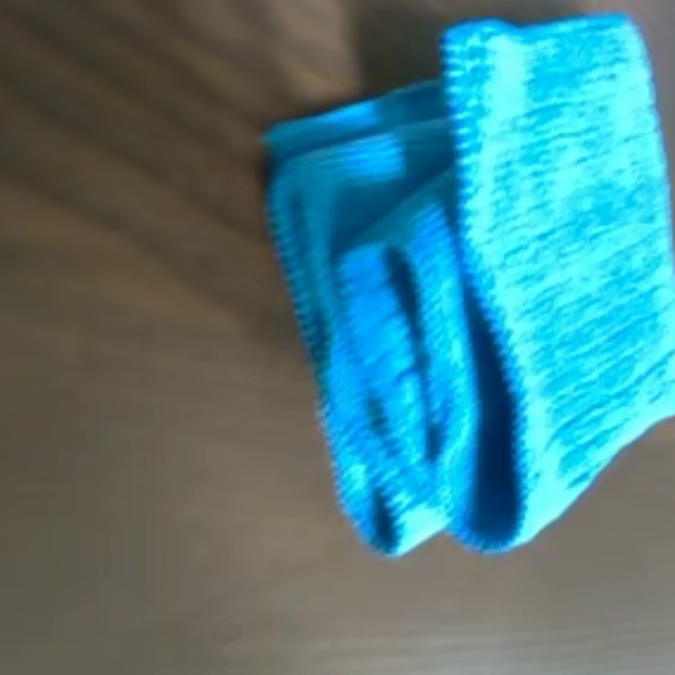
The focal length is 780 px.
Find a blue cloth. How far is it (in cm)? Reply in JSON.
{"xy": [469, 215], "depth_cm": 16.9}
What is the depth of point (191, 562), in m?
0.187
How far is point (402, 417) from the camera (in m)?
0.189
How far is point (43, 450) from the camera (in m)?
0.160
